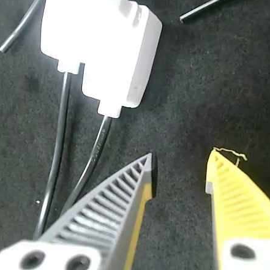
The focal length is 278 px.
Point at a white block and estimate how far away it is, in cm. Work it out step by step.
Pixel: (102, 37)
Edge pixels: (40, 44), (156, 48)
Apparent size = √((156 - 40)² + (48 - 44)²) = 116 px
Real size ≈ 6.2 cm
Depth = focal length × real size / apparent size = 278 × 6.2 / 116 = 14.9 cm
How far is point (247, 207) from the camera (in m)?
0.094
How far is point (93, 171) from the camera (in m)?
0.160
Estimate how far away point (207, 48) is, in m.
0.140
